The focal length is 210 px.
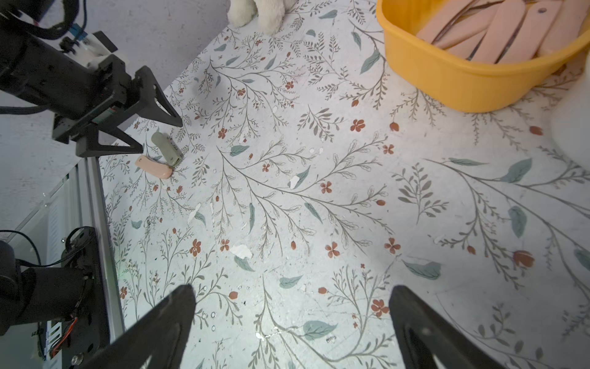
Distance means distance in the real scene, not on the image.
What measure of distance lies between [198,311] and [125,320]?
121mm

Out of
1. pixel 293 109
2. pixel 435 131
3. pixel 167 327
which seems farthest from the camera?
pixel 293 109

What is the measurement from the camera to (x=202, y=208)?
29.5 cm

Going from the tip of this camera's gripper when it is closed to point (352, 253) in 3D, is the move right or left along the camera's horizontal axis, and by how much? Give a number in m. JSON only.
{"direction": "right", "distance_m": 0.058}

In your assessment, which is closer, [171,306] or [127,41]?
[171,306]

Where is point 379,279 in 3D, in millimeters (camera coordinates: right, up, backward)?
(78, -83, -185)

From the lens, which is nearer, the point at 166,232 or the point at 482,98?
the point at 482,98

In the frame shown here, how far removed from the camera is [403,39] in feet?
0.609

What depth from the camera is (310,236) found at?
0.222 m

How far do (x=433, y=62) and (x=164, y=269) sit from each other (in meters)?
0.375

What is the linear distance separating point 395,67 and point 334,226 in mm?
182

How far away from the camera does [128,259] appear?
31.2 centimetres

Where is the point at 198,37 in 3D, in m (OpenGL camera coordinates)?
(-0.218, 0.310, -0.478)

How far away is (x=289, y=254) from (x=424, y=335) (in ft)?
0.529

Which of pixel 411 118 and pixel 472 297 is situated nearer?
pixel 472 297

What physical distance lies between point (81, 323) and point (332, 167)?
39.5 cm

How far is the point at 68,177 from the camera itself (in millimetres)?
479

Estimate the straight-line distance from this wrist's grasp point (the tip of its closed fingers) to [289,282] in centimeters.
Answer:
12.8

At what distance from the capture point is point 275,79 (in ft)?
1.087

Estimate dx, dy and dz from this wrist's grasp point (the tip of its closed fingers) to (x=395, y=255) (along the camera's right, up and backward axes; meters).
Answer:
(0.093, -0.012, -0.092)

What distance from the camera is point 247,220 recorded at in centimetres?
25.9

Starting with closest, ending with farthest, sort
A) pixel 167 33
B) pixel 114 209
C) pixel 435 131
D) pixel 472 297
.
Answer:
pixel 472 297, pixel 435 131, pixel 114 209, pixel 167 33

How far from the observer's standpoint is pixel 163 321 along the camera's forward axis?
74 mm

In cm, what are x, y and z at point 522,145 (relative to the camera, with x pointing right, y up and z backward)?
(20.1, 2.8, -17.9)

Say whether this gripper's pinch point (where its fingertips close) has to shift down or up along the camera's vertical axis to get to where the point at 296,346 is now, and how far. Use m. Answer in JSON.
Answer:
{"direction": "down", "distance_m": 0.093}

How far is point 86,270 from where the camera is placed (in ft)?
1.046

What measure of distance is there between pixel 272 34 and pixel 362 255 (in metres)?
0.376
